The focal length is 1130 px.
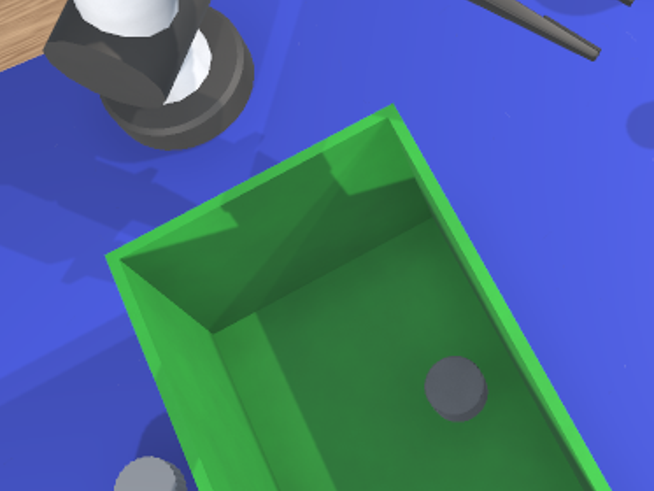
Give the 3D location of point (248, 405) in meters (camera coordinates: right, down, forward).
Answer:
(-0.056, 0.116, 0.832)

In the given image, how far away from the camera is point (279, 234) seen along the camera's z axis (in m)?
0.767

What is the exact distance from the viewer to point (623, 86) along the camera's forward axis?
848mm

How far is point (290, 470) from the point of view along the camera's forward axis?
2.648 feet

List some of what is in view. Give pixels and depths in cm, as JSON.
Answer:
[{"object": "cylinder", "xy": [456, 388], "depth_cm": 77.1}]

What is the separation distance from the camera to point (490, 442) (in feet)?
2.550

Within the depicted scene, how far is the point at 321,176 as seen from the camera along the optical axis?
724 millimetres

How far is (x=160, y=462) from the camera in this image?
816 mm

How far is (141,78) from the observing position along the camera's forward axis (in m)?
0.816

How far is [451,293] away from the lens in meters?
0.822
